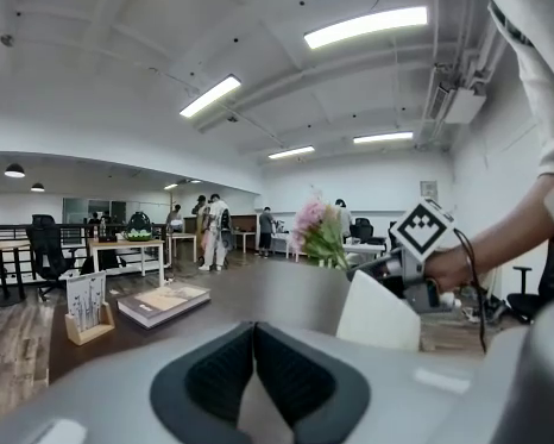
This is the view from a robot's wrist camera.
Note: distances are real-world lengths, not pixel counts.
The segment joining pixel [335, 108] and pixel [388, 211] has a length of 284 cm.
The distance from pixel [342, 191] to pixel [113, 164] is 542 cm.
The straight-line distance between pixel [264, 147] and pixel [297, 267] is 440 cm.
The range from the camera to pixel [264, 147] is 478 cm.
Seen from the camera, pixel [297, 267] lies at a depth of 109 cm.
In terms of distance to the camera, between pixel [113, 164] and pixel [335, 108] the larger belongs to pixel [335, 108].
When pixel [388, 211] and pixel [136, 317] are compared by camera distance, the farther is pixel [388, 211].
The z-distance from the camera to pixel [342, 191] is 495 cm.
